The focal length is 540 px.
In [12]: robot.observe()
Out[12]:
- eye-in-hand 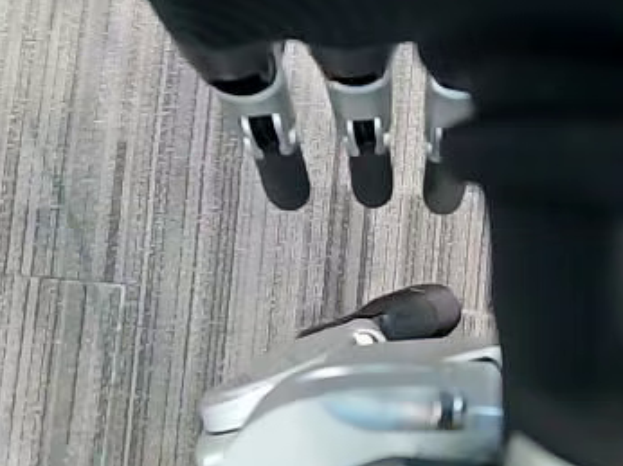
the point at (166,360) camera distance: 587 mm
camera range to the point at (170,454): 587 mm
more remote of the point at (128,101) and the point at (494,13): the point at (128,101)
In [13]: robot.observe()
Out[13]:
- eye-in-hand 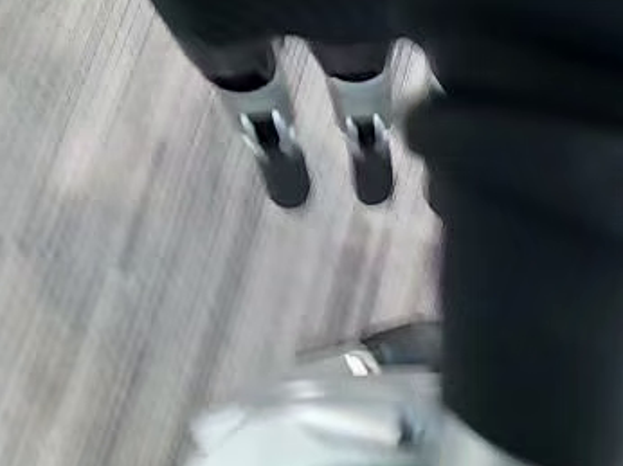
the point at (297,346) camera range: 582 mm
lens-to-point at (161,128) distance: 621 mm
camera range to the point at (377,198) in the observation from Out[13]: 180 mm
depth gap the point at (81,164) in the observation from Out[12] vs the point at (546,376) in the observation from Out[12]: 531 mm
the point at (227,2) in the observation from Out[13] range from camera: 83 mm
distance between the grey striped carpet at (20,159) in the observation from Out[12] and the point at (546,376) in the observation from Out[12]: 628 mm
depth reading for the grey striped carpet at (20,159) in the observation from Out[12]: 601 mm
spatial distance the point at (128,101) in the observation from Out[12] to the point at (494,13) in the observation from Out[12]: 579 mm
